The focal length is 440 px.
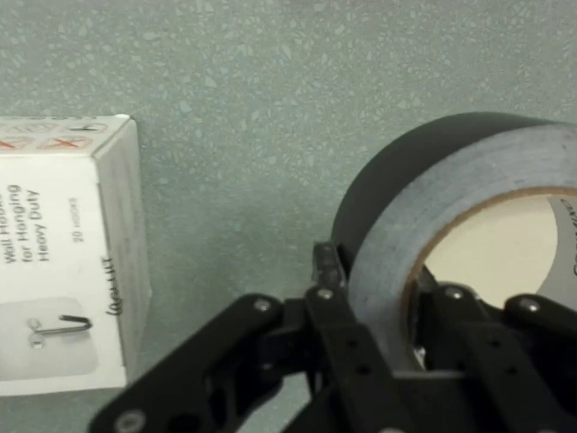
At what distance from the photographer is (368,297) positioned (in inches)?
5.51

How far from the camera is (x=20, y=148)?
0.192 m

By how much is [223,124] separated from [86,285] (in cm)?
12.9

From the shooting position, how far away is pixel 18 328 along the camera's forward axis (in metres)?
0.216

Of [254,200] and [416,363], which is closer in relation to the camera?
[416,363]

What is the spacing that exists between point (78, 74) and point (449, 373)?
0.836 feet

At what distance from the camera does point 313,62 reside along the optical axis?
0.274 meters

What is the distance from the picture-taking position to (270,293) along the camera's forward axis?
33.7cm

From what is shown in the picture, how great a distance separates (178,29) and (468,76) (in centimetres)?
18.5

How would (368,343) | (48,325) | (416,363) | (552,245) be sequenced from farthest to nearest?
(48,325), (552,245), (416,363), (368,343)

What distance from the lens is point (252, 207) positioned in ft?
1.005

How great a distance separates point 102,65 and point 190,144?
0.222ft

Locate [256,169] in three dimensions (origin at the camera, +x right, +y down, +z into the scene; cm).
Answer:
(-2.1, -3.1, 29.6)

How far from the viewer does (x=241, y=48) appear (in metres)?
0.265

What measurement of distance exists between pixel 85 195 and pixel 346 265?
122 millimetres

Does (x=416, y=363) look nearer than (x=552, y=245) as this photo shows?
Yes

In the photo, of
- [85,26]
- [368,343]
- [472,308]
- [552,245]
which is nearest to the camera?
[368,343]

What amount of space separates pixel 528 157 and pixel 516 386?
69 mm

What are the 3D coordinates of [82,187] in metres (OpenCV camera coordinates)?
(-0.091, -0.013, 0.193)

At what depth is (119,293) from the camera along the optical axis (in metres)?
0.223

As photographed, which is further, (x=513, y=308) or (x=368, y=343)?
(x=513, y=308)

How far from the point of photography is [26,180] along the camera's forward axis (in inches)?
7.40

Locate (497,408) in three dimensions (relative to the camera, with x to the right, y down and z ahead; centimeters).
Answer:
(3.7, 3.4, 7.9)
